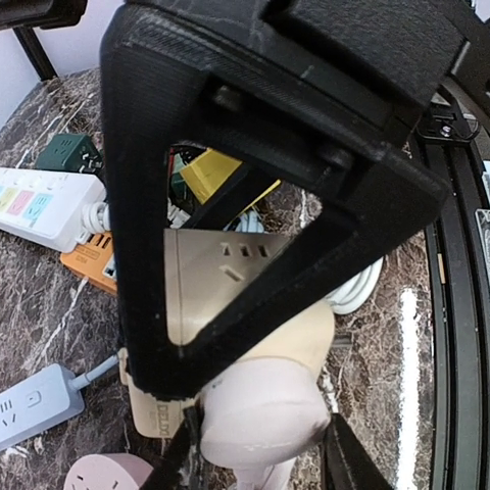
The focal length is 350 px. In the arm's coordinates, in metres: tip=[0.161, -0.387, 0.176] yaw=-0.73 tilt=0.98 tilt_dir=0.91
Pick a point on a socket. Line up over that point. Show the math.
Socket: at (38, 403)
Spot straight below the gripper: (268, 431)
Error right in the image ≈ -0.209 m
Error up in the image ≈ 0.010 m
Image right, in the arm's axes = (cos(yaw), sin(yaw)) = (cos(-0.73), sin(-0.73)) = (0.745, -0.667)
Image up, in the arm's axes = (-sin(yaw), cos(yaw)) = (0.667, 0.745)
Move = error right * image right + error up * image up = -0.209 * (0.745, -0.667) + 0.010 * (0.667, 0.745) = (-0.149, 0.147) m
Goal = tip + move = (0.161, -0.387) + (-0.149, 0.147) = (0.012, -0.240) m
Distance to move = sqrt((-0.149)^2 + 0.147^2) = 0.209 m
Lined up before moving (within 0.02 m)? 0.209 >= 0.02, so no
